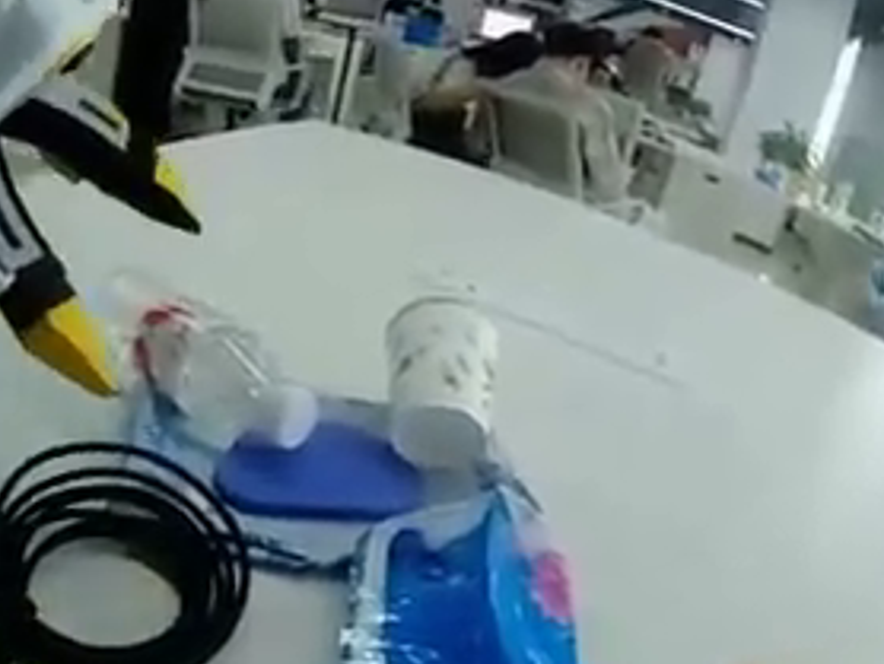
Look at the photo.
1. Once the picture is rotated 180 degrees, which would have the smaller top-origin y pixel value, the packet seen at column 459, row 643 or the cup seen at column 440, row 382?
The packet.
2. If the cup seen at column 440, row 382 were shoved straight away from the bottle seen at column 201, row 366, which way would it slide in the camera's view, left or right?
Right.
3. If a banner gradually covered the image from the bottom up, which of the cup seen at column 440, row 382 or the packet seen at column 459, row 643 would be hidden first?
The packet.
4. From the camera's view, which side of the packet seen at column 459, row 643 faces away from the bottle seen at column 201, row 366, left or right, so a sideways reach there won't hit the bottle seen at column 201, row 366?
Right.
